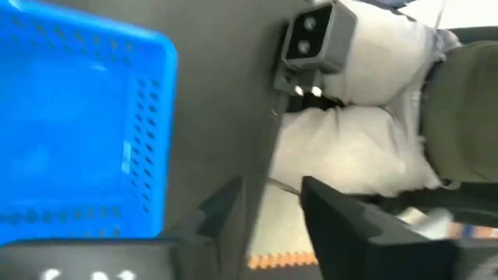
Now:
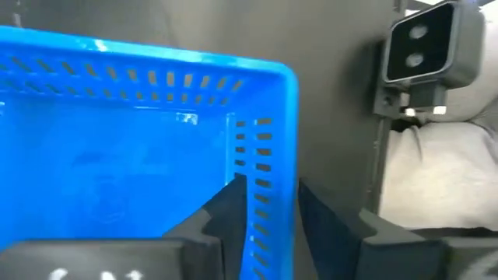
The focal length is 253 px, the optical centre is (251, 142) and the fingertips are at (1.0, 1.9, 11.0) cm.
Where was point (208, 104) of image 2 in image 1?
[110, 59]
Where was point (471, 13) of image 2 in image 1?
[344, 16]
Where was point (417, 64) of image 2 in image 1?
[305, 50]
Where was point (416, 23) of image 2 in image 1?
[309, 16]
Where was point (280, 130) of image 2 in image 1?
[163, 93]
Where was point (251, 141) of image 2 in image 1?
[145, 98]
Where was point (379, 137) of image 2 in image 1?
[279, 110]
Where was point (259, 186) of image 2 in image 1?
[148, 137]
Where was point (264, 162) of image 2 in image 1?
[152, 117]
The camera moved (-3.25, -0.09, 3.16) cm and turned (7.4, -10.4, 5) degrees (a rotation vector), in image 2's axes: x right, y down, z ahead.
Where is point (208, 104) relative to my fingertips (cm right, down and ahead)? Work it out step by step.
Same point in image 1: (110, 59)
Lens distortion: small
Without the rotation = (110, 59) rotated by (-7.4, 10.4, -5) degrees = (164, 108)
Parallax in x = 164 − 208 = -44 px
Pixels from centre = 164 − 251 = -87 px
Depth = (focal length × move right − pixels from centre × move ahead) ÷ parallax = (253 × (-3.25) − (-87) × 3.16) ÷ (-44) = (-822.25 − (-274.92)) ÷ (-44) = -547.33 ÷ (-44) = 12.4 cm
Right of the camera = (x − centre x) × depth ÷ focal length = (208 − 251) × 12.4 ÷ 253 = -2.1 cm
Down from the camera = (y − centre y) × depth ÷ focal length = (104 − 142) × 12.4 ÷ 253 = -1.9 cm
From the fingertips = (right, down, depth) − fingertips = (-2.1, -1.9, 12.4) − (1.0, 1.9, 11.0) = (-3.1, -3.8, 1.4) cm
Between the fingers? no
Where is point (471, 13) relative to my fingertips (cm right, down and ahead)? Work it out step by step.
Same point in image 1: (344, 16)
Lens distortion: small
Without the rotation = (344, 16) rotated by (-7.4, 10.4, -5) degrees = (382, 37)
Parallax in x = 382 − 471 = -89 px
Pixels from centre = 382 − 251 = 131 px
Depth = (focal length × move right − pixels from centre × move ahead) ÷ parallax = (253 × (-3.25) − 131 × 3.16) ÷ (-89) = (-822.25 − 413.96) ÷ (-89) = -1236.21 ÷ (-89) = 13.9 cm
Right of the camera ≈ 12.2 cm
Down from the camera ≈ -7.2 cm
From the fingertips = (right, down, depth) − fingertips = (12.2, -7.2, 13.9) − (1.0, 1.9, 11.0) = (11.2, -9.1, 2.9) cm
Between the fingers? no
